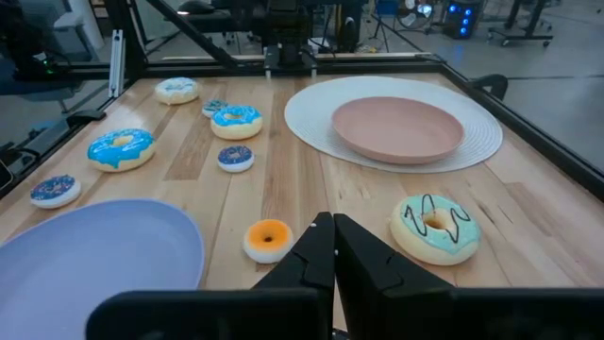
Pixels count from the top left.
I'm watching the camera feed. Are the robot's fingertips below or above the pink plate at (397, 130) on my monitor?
In the camera image, the robot's fingertips are below the pink plate at (397, 130).
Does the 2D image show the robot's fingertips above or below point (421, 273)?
In the 2D image, the robot's fingertips are above point (421, 273).
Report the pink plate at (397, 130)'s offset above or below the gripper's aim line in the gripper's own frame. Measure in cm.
The up/down offset of the pink plate at (397, 130) from the tool axis, in gripper coordinates, is 5.3 centimetres down.
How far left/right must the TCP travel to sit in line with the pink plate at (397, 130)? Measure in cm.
That's 13.8 centimetres to the right.
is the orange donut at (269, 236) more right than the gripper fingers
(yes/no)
no
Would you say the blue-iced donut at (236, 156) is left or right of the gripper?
Looks like left.
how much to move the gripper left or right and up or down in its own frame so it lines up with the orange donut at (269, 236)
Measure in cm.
The sideways and vertical offset from the gripper's axis to the orange donut at (269, 236) is 4.3 centimetres to the left and 11.0 centimetres down.
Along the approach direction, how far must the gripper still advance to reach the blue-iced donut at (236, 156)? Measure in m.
0.300 metres along the approach axis.
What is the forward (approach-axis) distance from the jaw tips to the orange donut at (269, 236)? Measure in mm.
165 millimetres in the pointing direction.
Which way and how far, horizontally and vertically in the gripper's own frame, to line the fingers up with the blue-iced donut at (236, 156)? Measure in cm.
You'd move 10.0 centimetres to the left and 7.0 centimetres down.
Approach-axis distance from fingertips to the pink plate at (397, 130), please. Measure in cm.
37.9 centimetres more.
